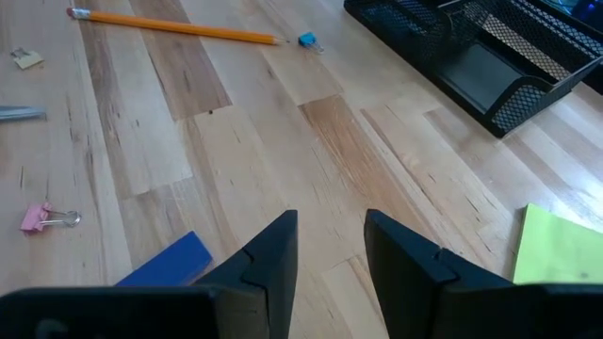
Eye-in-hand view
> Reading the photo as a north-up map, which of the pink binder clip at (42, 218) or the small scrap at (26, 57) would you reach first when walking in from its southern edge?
the pink binder clip
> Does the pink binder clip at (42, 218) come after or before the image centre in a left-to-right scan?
before
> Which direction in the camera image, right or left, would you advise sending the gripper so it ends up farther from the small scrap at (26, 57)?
right
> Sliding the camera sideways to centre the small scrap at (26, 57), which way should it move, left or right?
left
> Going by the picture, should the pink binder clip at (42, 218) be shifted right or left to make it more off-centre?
left
